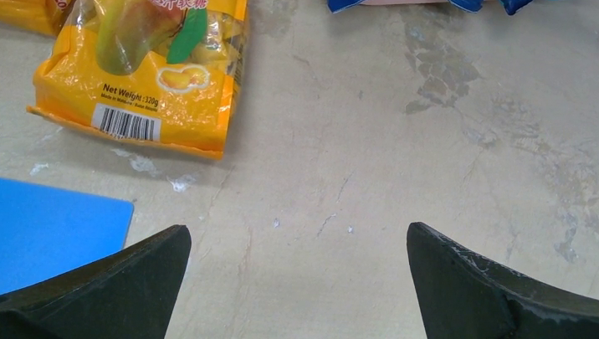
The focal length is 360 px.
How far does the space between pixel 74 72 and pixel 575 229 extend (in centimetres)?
52.1

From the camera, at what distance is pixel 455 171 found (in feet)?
1.246

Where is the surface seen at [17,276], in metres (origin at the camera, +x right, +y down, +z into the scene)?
(-0.204, 0.078, 0.268)

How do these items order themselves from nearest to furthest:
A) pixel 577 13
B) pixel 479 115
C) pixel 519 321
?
pixel 519 321 < pixel 479 115 < pixel 577 13

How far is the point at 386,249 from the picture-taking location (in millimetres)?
344

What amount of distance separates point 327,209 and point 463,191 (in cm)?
15.7

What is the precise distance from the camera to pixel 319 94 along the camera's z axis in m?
0.356

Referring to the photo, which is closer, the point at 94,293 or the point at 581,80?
the point at 94,293

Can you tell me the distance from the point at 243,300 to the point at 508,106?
367mm

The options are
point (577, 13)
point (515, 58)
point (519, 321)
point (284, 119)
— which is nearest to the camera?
point (519, 321)

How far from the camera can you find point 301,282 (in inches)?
12.55

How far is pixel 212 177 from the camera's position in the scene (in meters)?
0.316

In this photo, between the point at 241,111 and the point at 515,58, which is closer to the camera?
the point at 241,111

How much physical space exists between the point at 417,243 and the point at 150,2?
251 millimetres

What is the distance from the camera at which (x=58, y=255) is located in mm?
277

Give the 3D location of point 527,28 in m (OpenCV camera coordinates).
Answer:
(0.295, -0.182, 0.446)

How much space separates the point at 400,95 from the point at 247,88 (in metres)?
0.162

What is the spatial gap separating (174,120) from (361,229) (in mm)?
194

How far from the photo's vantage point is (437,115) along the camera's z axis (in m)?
0.387

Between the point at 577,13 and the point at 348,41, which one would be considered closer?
the point at 348,41

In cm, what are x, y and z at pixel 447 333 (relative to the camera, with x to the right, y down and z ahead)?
(4.3, 4.8, 10.2)

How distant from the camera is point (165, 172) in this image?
308 mm

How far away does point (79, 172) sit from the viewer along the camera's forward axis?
29.2 cm
